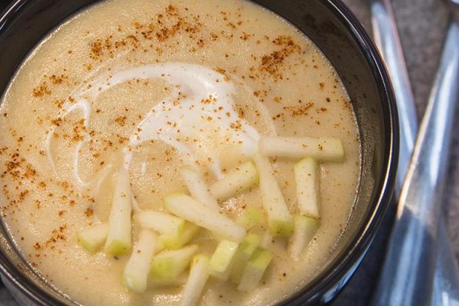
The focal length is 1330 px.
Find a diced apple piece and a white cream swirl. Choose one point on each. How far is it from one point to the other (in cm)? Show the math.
Diced apple piece: at (120, 216), depth ~ 35.1 cm
White cream swirl: at (175, 114), depth ~ 37.1 cm
Difference in the image plane ~ 3.0 cm
Depth difference = 37.1 - 35.1 = 2.0 cm
Total distance = sqrt(difference in the image plane**2 + depth difference**2) = sqrt(3.0**2 + 2.0**2) = 3.6 cm
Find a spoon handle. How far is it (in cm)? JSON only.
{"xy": [396, 75], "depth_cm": 43.0}
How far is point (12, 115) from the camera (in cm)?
37.9
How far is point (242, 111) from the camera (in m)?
0.370
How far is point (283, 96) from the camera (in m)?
0.372
